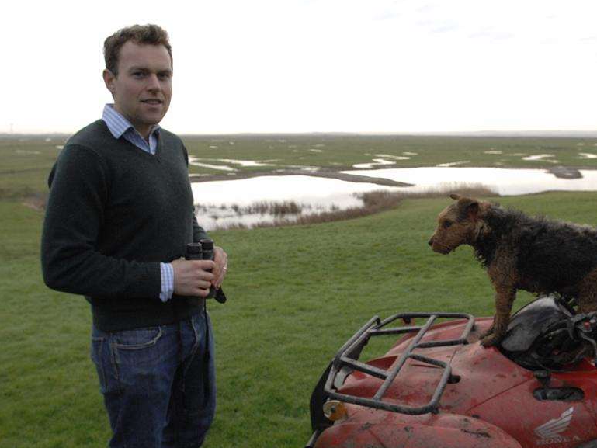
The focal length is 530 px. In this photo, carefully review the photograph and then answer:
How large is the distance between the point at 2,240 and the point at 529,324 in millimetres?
20826

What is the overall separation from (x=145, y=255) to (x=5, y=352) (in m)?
6.87

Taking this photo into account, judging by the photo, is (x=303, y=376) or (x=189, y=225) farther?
(x=303, y=376)

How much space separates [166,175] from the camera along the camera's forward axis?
2.97 metres

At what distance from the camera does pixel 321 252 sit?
14.4 meters

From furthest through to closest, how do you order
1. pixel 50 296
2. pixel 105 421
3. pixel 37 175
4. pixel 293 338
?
1. pixel 37 175
2. pixel 50 296
3. pixel 293 338
4. pixel 105 421

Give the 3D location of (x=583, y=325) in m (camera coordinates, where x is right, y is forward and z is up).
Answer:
(1.42, 2.54, -0.51)

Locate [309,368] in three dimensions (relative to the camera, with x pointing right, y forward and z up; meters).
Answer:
(0.14, 6.80, -1.87)

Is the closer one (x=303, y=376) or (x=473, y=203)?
(x=473, y=203)

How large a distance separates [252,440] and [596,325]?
12.1ft

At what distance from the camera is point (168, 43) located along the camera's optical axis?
2972 mm

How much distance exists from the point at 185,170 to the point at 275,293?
797 centimetres

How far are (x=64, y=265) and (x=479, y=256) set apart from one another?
2600 millimetres

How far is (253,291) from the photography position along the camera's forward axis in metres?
11.4

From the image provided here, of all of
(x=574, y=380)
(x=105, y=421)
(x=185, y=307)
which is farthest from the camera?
(x=105, y=421)

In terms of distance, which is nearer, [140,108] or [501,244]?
[140,108]

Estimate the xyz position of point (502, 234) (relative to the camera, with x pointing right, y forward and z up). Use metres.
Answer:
(1.36, 3.45, -0.07)

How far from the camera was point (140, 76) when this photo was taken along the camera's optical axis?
2817 millimetres

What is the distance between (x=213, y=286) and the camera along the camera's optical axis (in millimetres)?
3058

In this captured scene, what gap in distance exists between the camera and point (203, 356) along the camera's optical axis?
331 centimetres

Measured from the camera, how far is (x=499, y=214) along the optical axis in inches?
137

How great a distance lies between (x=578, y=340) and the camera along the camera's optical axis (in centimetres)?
256

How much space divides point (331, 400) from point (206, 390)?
38.9 inches
